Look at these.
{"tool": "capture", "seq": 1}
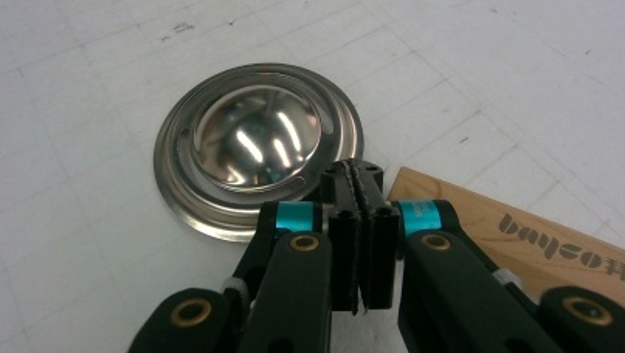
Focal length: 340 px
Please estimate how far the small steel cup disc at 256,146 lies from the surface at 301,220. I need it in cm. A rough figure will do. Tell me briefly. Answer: Roughly 5 centimetres.
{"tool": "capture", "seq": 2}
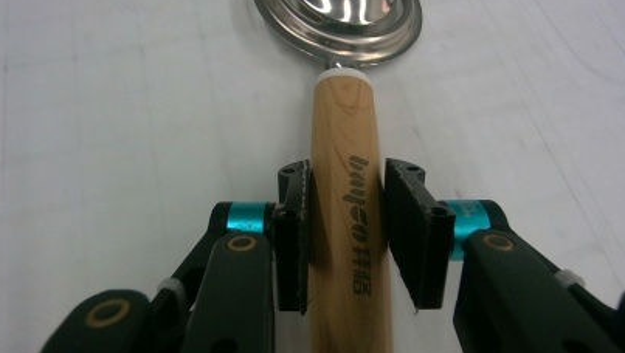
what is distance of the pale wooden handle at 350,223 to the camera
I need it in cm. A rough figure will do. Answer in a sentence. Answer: The depth is 8 centimetres.
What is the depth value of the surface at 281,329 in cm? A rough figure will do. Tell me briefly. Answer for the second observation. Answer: Roughly 9 centimetres.
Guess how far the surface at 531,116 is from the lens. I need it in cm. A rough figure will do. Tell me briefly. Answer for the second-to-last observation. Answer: Estimated at 14 centimetres.
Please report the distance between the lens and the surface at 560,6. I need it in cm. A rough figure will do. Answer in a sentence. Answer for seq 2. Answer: It's about 16 centimetres away.
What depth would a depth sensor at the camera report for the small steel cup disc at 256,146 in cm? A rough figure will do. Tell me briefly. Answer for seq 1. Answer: Looks like 12 centimetres.
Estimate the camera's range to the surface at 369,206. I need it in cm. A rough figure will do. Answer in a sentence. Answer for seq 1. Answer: I'd say 8 centimetres.
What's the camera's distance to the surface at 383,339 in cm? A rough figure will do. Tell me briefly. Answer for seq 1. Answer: Looks like 10 centimetres.
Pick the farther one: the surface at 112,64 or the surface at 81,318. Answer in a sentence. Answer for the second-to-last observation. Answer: I'd go with the surface at 112,64.
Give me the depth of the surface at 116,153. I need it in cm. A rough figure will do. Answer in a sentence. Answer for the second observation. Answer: It's about 12 centimetres away.
